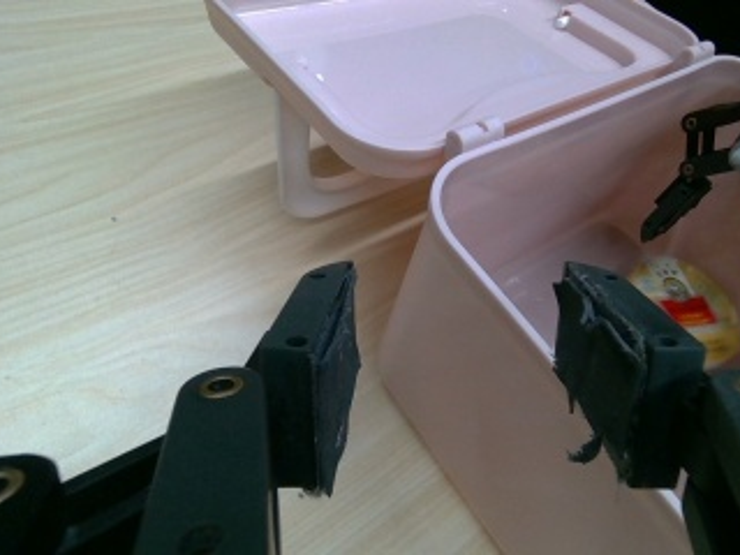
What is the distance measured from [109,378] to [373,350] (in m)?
0.120

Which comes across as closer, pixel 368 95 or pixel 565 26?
pixel 368 95

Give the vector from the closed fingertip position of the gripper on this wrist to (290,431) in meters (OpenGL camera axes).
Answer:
(-0.032, -0.015, 0.036)

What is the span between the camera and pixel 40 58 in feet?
1.079

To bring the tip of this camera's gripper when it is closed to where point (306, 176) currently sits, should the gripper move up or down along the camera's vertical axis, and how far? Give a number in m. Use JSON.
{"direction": "up", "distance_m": 0.056}

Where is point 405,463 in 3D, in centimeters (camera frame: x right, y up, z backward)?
(1.7, -8.6, -23.1)

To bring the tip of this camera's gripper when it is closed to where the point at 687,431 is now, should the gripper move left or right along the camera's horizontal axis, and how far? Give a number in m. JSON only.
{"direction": "right", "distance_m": 0.027}

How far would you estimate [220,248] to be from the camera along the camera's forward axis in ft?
0.906

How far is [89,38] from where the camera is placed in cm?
34.7

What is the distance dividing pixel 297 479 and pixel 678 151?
0.281 m

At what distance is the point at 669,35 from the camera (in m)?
0.255

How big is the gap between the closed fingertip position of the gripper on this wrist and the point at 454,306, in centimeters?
4.5

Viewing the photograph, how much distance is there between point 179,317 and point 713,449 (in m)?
0.233

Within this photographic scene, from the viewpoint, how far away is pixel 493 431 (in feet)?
0.558

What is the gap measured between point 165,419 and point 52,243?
0.110 m

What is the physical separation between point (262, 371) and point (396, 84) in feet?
0.621

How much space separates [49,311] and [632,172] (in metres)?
0.310

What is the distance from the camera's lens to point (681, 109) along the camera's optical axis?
24.2 centimetres

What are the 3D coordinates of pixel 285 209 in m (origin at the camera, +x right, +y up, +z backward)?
(-0.044, 0.036, -0.269)

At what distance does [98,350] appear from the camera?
0.781 ft

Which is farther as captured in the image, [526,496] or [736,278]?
[736,278]

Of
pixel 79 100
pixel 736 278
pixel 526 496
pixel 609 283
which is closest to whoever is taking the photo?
pixel 609 283

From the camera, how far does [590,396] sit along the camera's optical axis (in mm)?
88

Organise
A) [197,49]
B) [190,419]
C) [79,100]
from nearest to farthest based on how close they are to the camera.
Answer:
[190,419] → [79,100] → [197,49]

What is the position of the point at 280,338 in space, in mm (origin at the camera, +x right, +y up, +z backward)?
(-13, -9, -77)

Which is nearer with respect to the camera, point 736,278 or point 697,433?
point 697,433

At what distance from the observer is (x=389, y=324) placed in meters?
0.214
